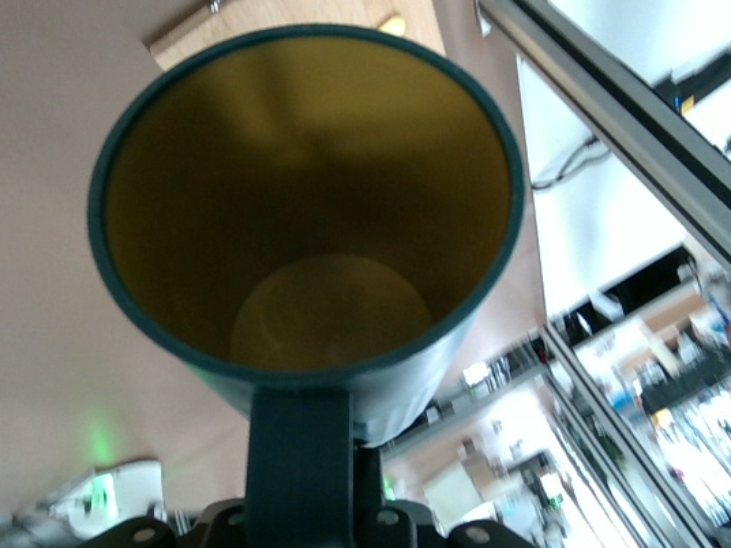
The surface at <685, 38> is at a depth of 78.2 centimeters.
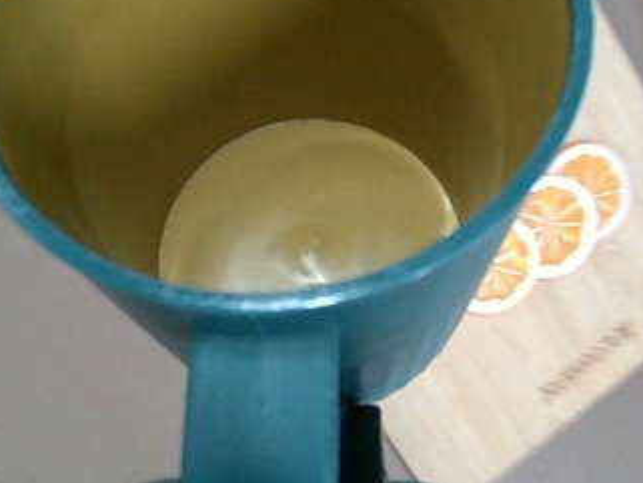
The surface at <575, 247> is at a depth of 44.3 centimeters.
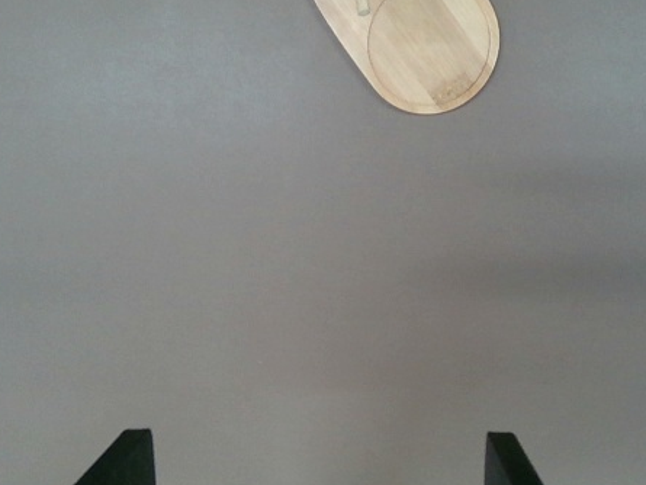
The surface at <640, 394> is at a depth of 61.8 centimeters.
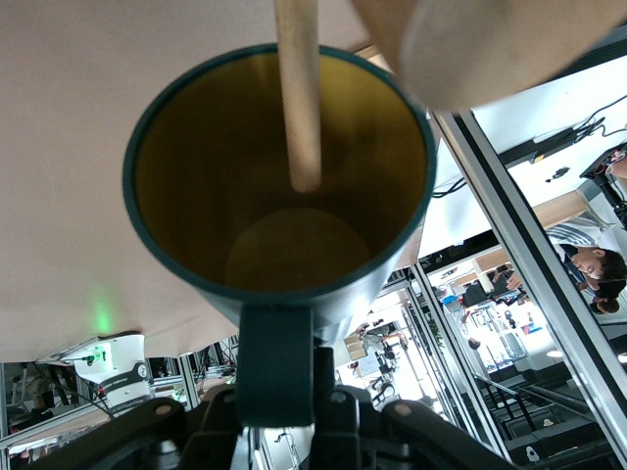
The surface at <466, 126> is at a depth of 52.4 centimeters.
